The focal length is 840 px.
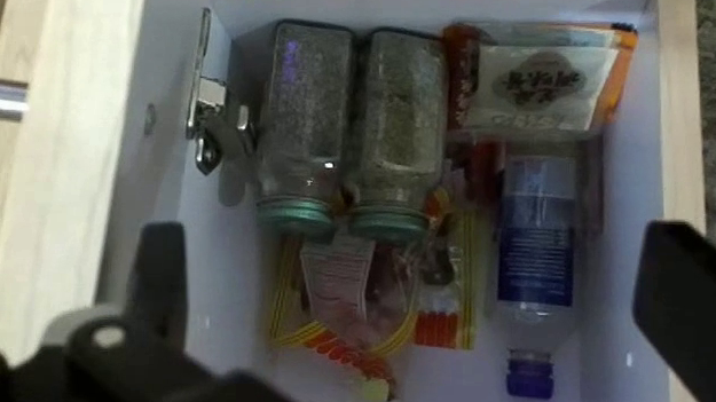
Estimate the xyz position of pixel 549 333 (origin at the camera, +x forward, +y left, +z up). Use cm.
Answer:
(62.8, -13.5, -9.5)

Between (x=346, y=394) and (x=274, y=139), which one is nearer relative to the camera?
(x=274, y=139)

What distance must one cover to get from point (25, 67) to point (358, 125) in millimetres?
182

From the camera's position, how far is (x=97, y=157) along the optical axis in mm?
165

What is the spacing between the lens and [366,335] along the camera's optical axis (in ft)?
1.910

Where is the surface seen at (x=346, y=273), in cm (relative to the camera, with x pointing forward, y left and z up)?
(57.9, 0.9, -4.9)

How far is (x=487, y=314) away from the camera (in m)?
0.646

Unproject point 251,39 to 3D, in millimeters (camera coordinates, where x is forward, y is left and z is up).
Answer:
(476, 62, 93)

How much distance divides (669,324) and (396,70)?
32.8 centimetres

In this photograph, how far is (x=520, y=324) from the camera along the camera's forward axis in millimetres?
635

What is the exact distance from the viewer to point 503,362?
63.7cm

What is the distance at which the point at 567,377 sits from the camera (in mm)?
620

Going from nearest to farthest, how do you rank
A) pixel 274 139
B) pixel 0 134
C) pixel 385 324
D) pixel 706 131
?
pixel 0 134, pixel 274 139, pixel 385 324, pixel 706 131

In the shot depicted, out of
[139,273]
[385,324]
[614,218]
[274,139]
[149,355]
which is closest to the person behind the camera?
[149,355]

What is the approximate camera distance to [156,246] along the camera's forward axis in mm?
140

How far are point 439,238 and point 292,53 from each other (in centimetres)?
23.2

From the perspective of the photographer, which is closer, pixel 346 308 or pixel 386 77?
pixel 386 77

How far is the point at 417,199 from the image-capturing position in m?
0.469

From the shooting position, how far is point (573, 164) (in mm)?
594

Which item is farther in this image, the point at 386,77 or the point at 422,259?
the point at 422,259

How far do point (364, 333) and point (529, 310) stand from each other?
124mm

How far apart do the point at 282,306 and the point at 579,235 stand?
0.695 ft

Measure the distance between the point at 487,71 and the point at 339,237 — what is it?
0.163m
